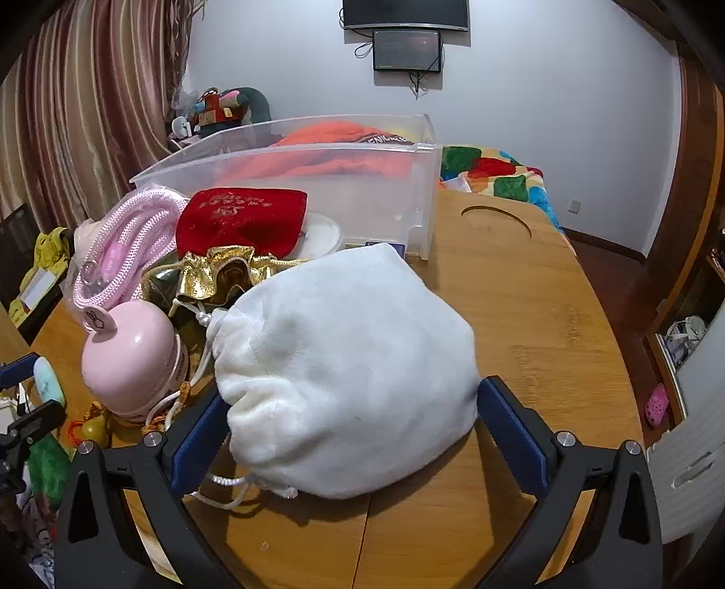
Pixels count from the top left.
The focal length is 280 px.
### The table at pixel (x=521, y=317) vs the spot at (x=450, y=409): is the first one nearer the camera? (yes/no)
no

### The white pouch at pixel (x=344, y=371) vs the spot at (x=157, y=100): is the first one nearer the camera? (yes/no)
yes

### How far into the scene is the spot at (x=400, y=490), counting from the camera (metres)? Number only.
0.088

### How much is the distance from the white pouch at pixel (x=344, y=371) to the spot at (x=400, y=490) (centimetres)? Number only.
5.7

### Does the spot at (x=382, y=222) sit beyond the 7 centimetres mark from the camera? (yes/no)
yes

